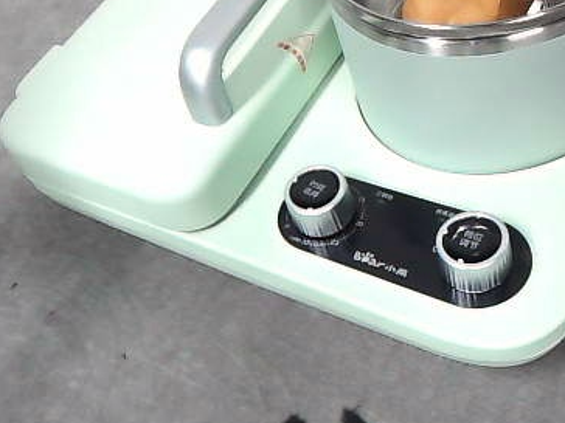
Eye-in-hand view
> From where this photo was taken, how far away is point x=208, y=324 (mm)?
roughly 417 mm
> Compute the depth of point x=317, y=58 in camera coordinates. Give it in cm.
roughly 42.0 cm
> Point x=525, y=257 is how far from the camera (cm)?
roughly 31.9 cm
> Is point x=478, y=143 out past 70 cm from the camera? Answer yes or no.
no
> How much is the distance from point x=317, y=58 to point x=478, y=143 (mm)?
roughly 124 mm
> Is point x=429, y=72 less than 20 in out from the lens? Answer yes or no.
yes
